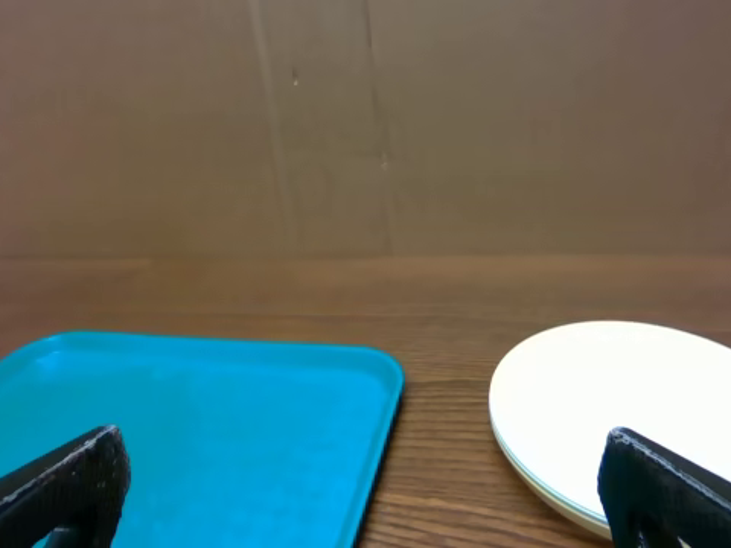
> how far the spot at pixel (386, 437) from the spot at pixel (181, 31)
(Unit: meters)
0.552 m
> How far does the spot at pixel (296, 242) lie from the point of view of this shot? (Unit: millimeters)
693 mm
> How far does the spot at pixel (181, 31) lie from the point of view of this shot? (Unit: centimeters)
61.0 cm
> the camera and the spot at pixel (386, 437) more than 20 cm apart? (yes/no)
yes
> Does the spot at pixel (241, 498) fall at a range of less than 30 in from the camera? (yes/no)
yes
